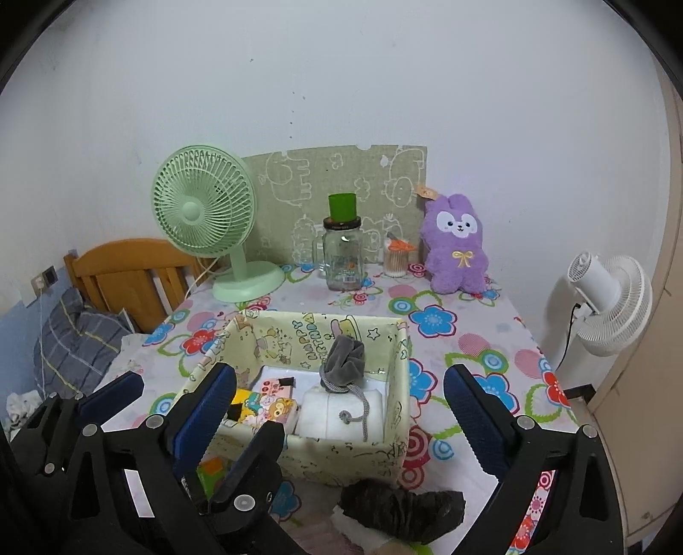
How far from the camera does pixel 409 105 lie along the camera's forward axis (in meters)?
0.45

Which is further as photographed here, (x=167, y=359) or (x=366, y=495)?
(x=167, y=359)

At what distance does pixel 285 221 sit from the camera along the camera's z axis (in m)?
0.63

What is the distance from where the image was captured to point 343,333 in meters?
0.29

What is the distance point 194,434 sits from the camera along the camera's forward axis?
68 mm

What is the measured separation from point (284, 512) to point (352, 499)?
3.06 inches

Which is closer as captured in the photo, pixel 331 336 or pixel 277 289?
pixel 331 336

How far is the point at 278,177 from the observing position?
571mm

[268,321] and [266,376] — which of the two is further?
[266,376]

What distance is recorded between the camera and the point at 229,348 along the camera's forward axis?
0.27 m

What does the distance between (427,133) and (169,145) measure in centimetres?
67.0

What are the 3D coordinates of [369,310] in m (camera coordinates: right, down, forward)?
(0.054, 0.032, 0.468)

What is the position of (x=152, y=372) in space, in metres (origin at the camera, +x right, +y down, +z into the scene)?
(-0.311, 0.134, 0.342)

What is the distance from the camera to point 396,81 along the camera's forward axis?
426 millimetres

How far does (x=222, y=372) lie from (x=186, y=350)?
0.37 metres

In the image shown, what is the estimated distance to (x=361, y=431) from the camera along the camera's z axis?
0.748 feet

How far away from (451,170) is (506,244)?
9.58 inches
